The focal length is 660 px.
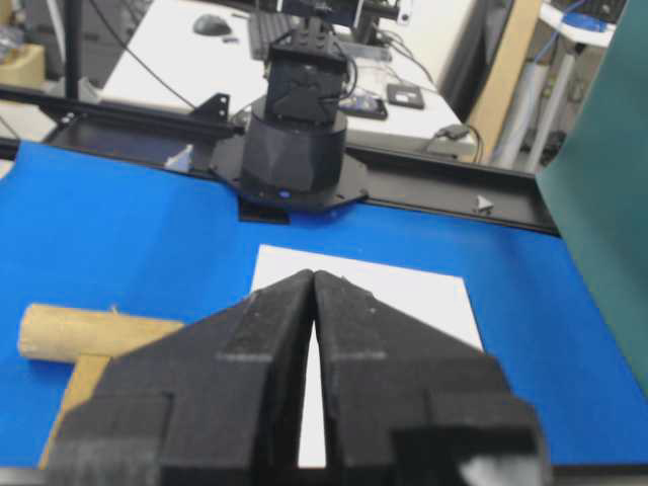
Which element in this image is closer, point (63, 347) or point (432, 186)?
point (63, 347)

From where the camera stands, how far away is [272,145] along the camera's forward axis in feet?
2.35

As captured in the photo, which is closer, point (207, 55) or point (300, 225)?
point (300, 225)

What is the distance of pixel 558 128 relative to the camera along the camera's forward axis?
2009mm

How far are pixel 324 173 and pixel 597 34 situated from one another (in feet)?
4.36

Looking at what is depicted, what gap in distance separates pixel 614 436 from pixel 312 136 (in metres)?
0.41

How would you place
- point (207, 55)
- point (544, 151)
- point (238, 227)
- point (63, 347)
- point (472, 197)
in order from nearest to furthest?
1. point (63, 347)
2. point (238, 227)
3. point (472, 197)
4. point (207, 55)
5. point (544, 151)

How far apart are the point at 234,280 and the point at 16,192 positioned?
25.5 cm

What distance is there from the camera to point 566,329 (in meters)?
0.64

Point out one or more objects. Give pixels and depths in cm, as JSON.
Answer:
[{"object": "hammer", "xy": [71, 339], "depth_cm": 47.6}]

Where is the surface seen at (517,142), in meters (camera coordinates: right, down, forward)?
(0.611, -0.340, 2.030)

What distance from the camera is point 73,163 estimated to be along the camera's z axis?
748mm

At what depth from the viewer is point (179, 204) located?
71.3 centimetres

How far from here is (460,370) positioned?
81mm

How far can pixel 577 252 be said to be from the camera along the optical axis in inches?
29.38

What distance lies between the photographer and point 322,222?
2.409 feet

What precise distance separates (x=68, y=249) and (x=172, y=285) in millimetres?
106

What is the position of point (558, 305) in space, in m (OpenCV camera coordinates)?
(0.245, 0.054, 0.675)
